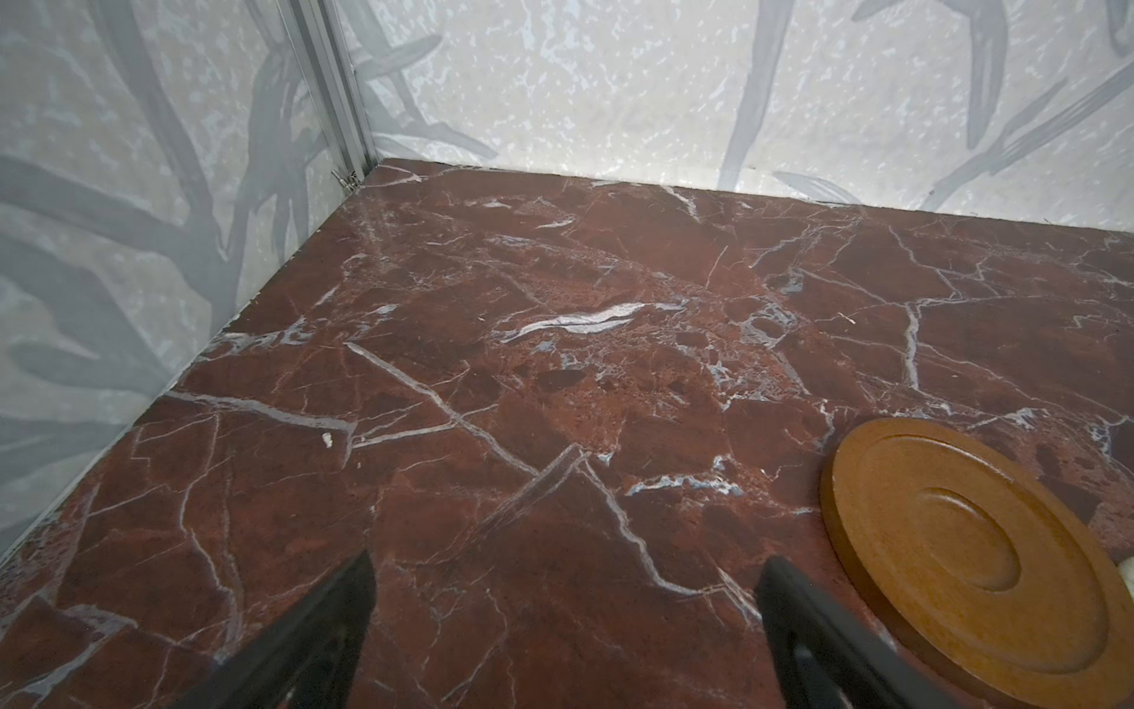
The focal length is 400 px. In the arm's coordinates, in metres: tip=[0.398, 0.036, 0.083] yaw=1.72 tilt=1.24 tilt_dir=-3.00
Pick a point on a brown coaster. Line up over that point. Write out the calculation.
Brown coaster: at (982, 572)
Spot straight below the gripper: (557, 651)
Offset right in the picture ≈ 0.176 m
Offset up in the picture ≈ 0.023 m
Picture right, in the arm's axes = (cos(yaw), sin(yaw)) = (cos(1.72), sin(1.72)) = (-0.149, 0.989)
Picture up, in the arm's axes = (-sin(yaw), cos(yaw)) = (-0.989, -0.149)
Move = offset right × picture right + offset up × picture up = 0.176 × (-0.149, 0.989) + 0.023 × (-0.989, -0.149) = (-0.049, 0.171) m
Goal = tip + move = (0.398, 0.036) + (-0.049, 0.171) = (0.349, 0.207) m
Length of the move = √((-0.049)² + 0.171²) = 0.178 m
Lined up already (within 0.02 m)? 0.178 ≥ 0.02, so no
